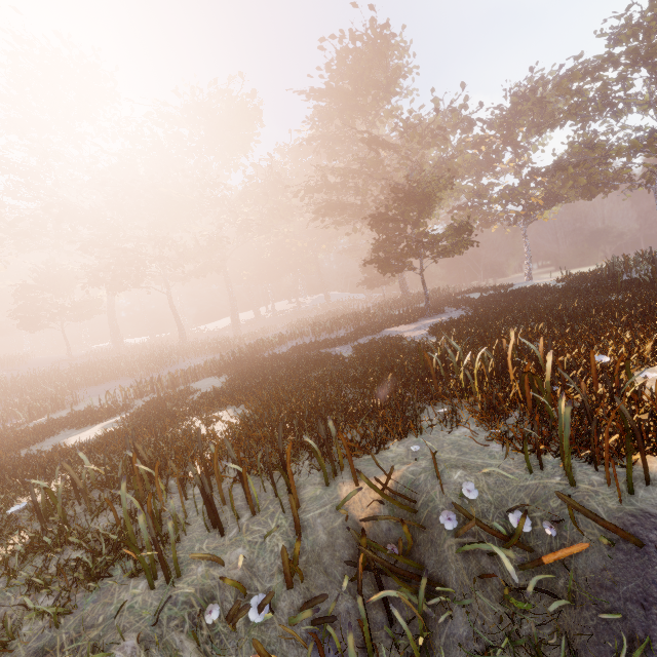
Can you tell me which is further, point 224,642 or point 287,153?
point 287,153

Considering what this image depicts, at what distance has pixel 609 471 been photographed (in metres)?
3.65

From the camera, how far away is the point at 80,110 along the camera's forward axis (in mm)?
41062

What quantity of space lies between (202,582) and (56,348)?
3391 inches

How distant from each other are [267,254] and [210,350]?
35661 millimetres

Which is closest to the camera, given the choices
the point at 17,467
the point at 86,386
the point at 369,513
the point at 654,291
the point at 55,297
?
the point at 369,513

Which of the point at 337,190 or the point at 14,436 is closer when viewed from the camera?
the point at 14,436

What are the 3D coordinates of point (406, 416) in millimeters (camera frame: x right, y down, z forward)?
(1563, 1770, 6625)

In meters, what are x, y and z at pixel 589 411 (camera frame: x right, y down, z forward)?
(3.61, 1.14, 4.54)

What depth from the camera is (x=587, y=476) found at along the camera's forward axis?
12.7 ft

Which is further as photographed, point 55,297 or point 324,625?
point 55,297

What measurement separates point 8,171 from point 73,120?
1334 centimetres

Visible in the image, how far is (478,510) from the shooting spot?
409 cm

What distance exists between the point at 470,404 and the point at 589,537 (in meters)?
3.27

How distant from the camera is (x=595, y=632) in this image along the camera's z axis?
3043 mm

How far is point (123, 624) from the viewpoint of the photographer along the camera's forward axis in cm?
348

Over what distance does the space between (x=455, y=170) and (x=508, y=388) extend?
3089cm

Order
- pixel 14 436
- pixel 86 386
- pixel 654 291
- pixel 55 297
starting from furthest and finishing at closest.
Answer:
pixel 55 297, pixel 86 386, pixel 14 436, pixel 654 291

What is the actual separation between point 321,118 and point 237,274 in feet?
145

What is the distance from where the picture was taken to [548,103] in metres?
31.0

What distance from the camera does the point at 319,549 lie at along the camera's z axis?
14.1 ft

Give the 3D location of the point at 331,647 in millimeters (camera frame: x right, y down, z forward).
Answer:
(29, 3622, 3732)

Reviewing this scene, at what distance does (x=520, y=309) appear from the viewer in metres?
14.1
